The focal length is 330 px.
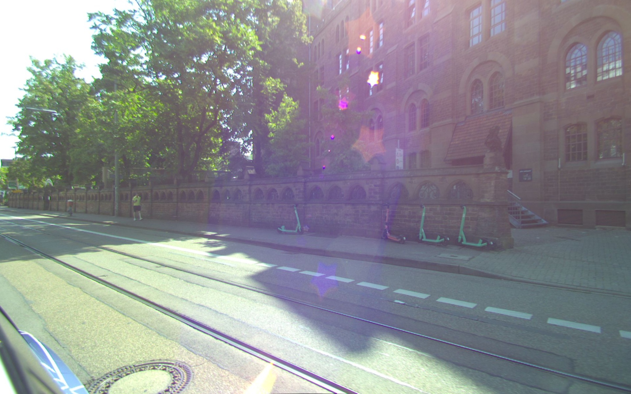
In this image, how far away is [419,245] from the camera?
31.7ft

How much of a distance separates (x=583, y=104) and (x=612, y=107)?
1050 millimetres

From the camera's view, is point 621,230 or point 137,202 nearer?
point 621,230

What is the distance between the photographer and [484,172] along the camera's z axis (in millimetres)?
9004

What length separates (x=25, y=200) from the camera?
52060 mm

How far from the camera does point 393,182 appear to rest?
35.7 feet

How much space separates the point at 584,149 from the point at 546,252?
8977mm

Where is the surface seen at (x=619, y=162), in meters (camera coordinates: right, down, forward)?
(12.29, -1.32, 13.05)

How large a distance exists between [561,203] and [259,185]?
538 inches

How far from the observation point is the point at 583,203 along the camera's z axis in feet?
45.8

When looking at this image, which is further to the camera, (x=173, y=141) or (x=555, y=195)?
(x=173, y=141)

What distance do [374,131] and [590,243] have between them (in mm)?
21850

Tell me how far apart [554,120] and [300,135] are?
467 inches

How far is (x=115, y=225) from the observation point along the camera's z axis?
20.0 metres

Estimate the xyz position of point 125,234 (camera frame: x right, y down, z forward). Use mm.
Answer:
(-8618, 1738, 15294)

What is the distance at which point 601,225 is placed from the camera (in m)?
13.4

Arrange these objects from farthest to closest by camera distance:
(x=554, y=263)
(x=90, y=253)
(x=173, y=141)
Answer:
(x=173, y=141) → (x=90, y=253) → (x=554, y=263)

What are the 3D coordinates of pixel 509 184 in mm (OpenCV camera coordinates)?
(5369, -313, 8856)

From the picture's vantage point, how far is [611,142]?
14.1 metres

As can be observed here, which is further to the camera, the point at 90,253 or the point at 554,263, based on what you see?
the point at 90,253

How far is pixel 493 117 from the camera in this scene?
17.6 m

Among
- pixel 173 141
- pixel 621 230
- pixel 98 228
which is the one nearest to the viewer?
pixel 621 230

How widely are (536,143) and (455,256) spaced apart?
35.6 ft
